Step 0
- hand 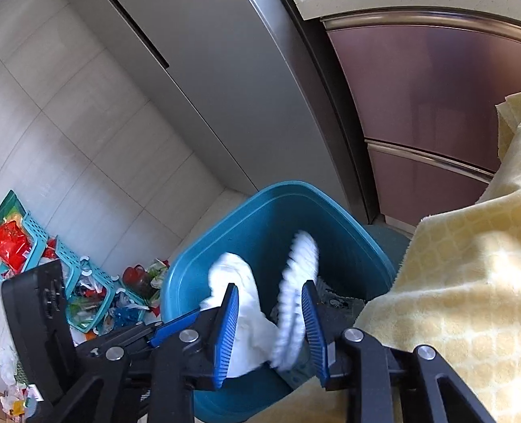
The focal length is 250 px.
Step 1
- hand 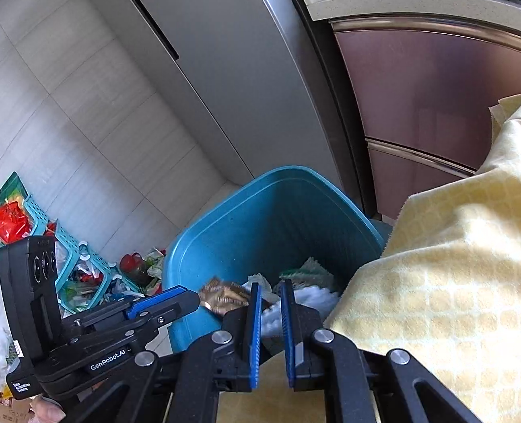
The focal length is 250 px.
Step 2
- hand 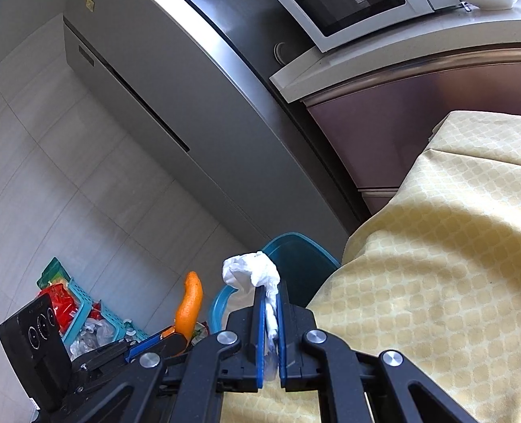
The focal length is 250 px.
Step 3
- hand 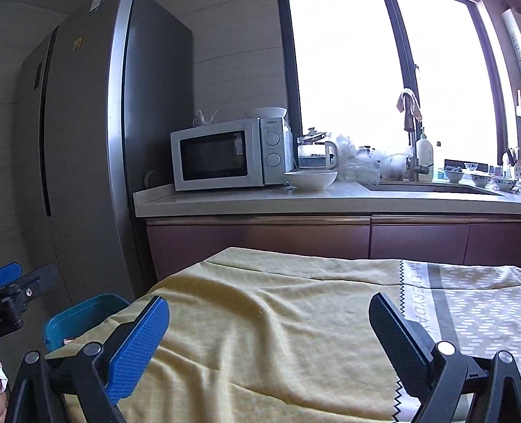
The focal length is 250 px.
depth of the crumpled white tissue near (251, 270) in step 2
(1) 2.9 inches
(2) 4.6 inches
2
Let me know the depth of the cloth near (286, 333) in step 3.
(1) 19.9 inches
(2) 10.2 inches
2
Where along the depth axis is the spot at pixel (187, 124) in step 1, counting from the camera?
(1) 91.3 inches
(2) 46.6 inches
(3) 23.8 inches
2
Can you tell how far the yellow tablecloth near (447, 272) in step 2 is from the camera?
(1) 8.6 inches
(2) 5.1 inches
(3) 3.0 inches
2
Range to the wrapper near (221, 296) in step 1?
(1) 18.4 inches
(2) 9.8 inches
2
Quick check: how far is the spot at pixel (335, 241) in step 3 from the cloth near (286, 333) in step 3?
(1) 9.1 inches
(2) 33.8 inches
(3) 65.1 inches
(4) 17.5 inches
4
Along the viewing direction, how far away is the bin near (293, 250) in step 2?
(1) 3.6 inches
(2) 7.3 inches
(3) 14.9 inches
3
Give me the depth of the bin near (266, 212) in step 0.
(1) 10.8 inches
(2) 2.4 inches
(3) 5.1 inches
1
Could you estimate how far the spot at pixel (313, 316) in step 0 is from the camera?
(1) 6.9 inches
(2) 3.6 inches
2
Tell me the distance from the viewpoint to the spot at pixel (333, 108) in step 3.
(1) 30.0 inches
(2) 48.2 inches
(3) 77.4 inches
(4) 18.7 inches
2
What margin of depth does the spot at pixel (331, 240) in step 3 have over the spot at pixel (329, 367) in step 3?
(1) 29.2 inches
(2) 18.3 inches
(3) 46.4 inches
2
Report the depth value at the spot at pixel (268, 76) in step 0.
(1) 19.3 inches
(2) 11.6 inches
1
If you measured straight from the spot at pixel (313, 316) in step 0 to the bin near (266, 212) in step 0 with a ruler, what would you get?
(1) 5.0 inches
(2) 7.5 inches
2
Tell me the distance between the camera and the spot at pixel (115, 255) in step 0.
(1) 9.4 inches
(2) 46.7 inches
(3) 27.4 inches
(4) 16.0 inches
2
